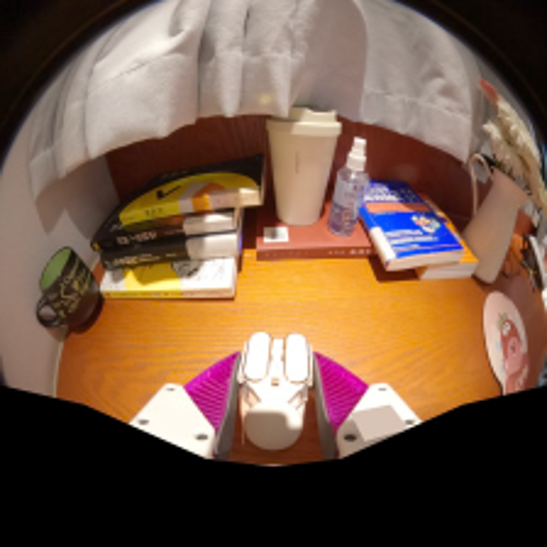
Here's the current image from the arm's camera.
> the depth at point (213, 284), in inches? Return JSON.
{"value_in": 9.0}
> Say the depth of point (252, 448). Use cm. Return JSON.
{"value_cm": 13.8}
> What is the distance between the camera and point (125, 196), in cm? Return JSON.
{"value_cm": 36.1}
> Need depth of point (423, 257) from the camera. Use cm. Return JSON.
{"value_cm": 22.3}
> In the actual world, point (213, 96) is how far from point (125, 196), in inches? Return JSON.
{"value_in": 14.3}
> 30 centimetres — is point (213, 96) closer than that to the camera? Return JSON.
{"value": true}
